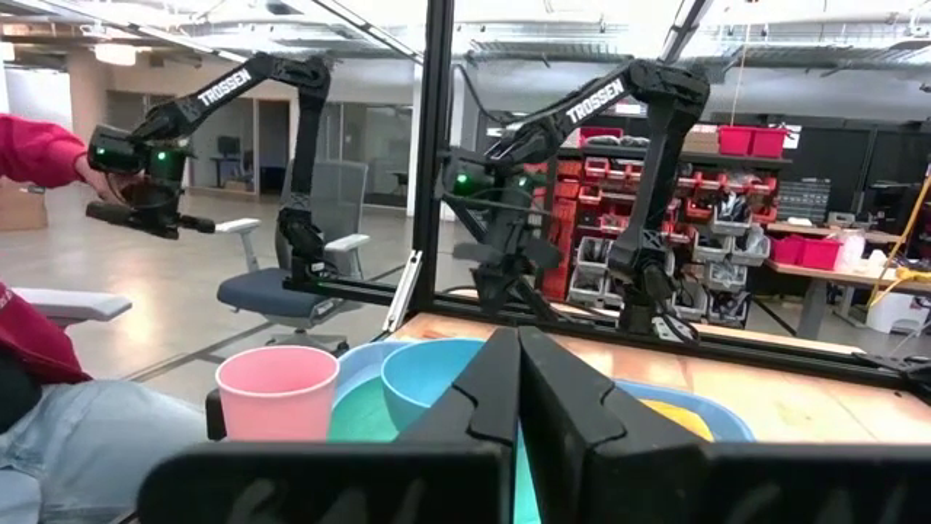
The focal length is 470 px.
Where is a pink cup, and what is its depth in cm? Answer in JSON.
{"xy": [277, 380], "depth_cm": 35.8}
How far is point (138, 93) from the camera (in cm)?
482.7
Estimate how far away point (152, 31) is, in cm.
448.1
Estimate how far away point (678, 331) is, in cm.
72.4
